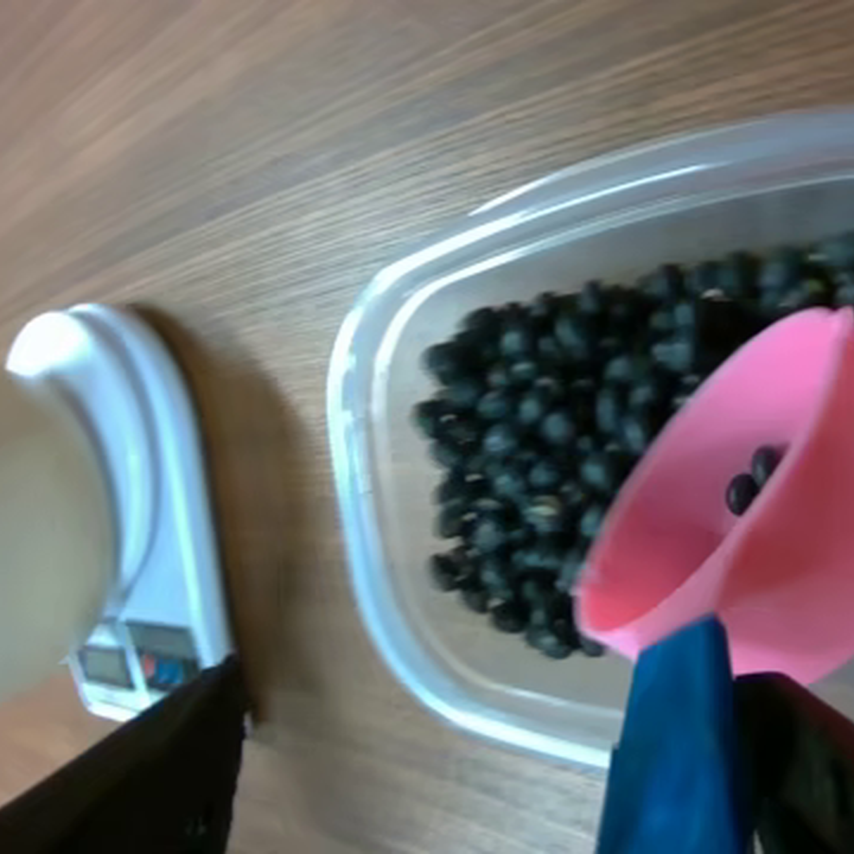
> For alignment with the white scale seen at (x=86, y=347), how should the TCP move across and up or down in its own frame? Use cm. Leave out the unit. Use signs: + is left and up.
[19.1, -4.2]
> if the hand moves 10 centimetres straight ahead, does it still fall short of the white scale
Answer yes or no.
Yes.
